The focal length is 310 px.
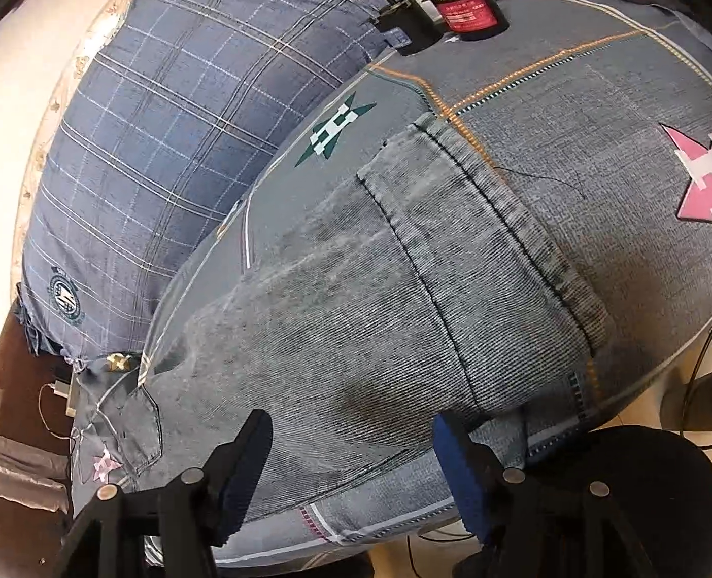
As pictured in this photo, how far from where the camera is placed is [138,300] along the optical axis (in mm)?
552

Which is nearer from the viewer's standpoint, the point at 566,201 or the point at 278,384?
the point at 566,201

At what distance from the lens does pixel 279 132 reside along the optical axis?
0.442 metres

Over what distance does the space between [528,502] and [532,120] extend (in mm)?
195

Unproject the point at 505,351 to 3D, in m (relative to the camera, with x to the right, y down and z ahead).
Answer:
(0.064, 0.025, 0.121)

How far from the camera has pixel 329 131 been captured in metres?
0.292

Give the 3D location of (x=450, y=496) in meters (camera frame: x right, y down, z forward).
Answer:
(0.052, 0.108, 0.134)

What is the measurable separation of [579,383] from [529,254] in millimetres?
65

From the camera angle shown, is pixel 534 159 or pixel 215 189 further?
pixel 215 189

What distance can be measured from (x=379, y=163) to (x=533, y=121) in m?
0.102

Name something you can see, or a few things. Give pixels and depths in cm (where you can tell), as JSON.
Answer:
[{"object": "black chair", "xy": [648, 521]}, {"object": "blue plaid pillow", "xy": [181, 116], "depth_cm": 39.1}, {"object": "grey bedspread", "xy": [571, 101]}]

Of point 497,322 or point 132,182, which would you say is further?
point 132,182

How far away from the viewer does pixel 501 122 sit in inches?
6.38

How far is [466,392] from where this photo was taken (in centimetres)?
12.8

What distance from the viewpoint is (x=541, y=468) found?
117 mm

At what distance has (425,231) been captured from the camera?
161mm

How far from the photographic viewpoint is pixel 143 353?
1.854 ft

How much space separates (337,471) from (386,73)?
35.5 cm
